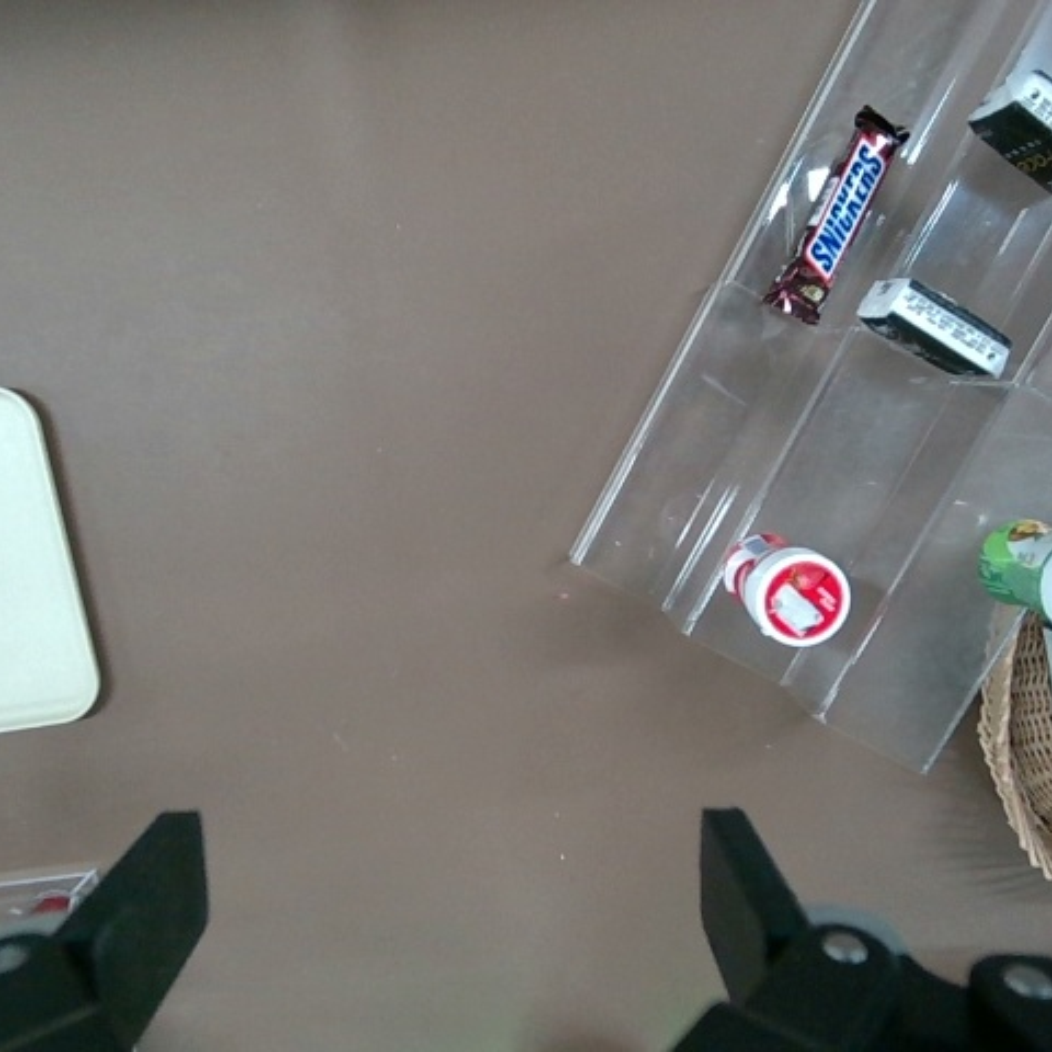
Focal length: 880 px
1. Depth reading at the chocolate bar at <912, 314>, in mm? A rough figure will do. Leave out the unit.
467
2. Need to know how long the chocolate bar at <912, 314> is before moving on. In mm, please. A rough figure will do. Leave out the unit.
84
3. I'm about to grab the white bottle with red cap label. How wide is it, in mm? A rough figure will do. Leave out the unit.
45
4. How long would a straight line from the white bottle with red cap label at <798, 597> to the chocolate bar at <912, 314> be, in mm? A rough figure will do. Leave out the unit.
171
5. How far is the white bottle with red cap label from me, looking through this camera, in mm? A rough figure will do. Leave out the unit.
425
